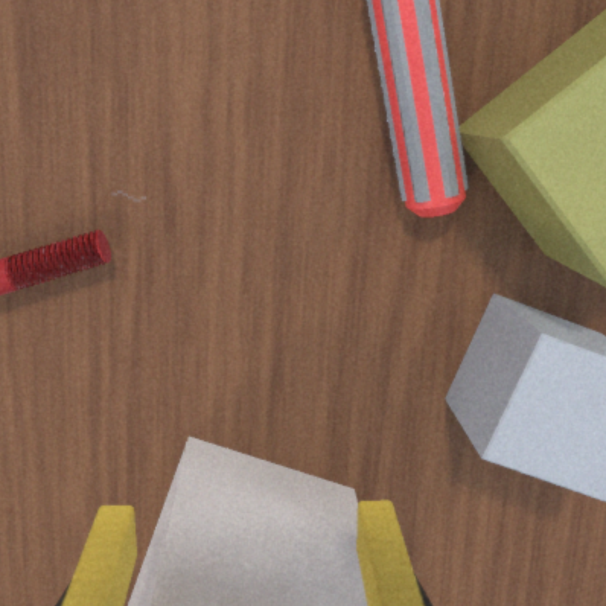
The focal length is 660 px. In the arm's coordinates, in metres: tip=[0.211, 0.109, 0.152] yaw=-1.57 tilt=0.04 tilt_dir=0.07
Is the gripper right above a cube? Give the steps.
Cube: pixel (553, 398)
Spot straight below the gripper: (252, 382)
Error right in the image ≈ 0.074 m
Error up in the image ≈ 0.011 m, ignoring height (the point only appears below the landing spot because of the viewpoint)
Image right, in the arm's axes = (cos(yaw), sin(yaw)) = (cos(-1.57), sin(-1.57)) = (0.001, -1.000)
Image up, in the arm's axes = (-sin(yaw), cos(yaw)) = (1.000, 0.001)
Move = error right × image right + error up × image up = 0.074 × (0.001, -1.000) + 0.011 × (1.000, 0.001) = (0.011, -0.074) m
Goal = tip + move = (0.211, 0.109) + (0.011, -0.074) = (0.222, 0.035) m
Distance to move = √(0.011² + (-0.074)²) = 0.075 m
Lined up (within 0.02 m)? 0.075 ≥ 0.02, so no
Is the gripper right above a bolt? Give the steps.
Bolt: pixel (3, 276)
Spot straight below the gripper: (252, 382)
Error right in the image ≈ -0.066 m
Error up in the image ≈ 0.037 m
Image right, in the arm's axes = (cos(yaw), sin(yaw)) = (cos(-1.57), sin(-1.57)) = (0.001, -1.000)
Image up, in the arm's axes = (-sin(yaw), cos(yaw)) = (1.000, 0.001)
Move = error right × image right + error up × image up = -0.066 × (0.001, -1.000) + 0.037 × (1.000, 0.001) = (0.037, 0.066) m
Goal = tip + move = (0.211, 0.109) + (0.037, 0.066) = (0.248, 0.175) m
Distance to move = √(0.037² + 0.066²) = 0.076 m
Lined up (within 0.02 m)? 0.076 ≥ 0.02, so no
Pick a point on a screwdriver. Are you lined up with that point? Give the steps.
Screwdriver: pixel (408, 35)
Spot straight below the gripper: (252, 382)
Error right in the image ≈ 0.040 m
Error up in the image ≈ 0.098 m
Image right, in the arm's axes = (cos(yaw), sin(yaw)) = (cos(-1.57), sin(-1.57)) = (0.001, -1.000)
Image up, in the arm's axes = (-sin(yaw), cos(yaw)) = (1.000, 0.001)
Move = error right × image right + error up × image up = 0.040 × (0.001, -1.000) + 0.098 × (1.000, 0.001) = (0.098, -0.040) m
Goal = tip + move = (0.211, 0.109) + (0.098, -0.040) = (0.309, 0.069) m
Distance to move = √(0.098² + (-0.040)²) = 0.106 m
Lined up (within 0.02 m)? 0.106 ≥ 0.02, so no
